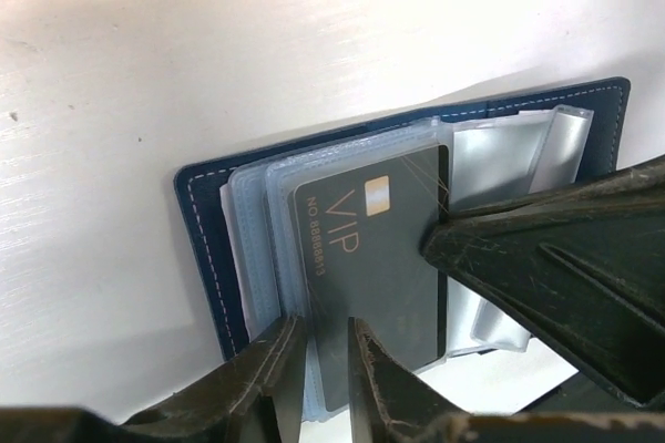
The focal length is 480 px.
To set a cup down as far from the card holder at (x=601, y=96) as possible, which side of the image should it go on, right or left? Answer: Left
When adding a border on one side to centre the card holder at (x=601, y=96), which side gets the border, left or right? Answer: Right
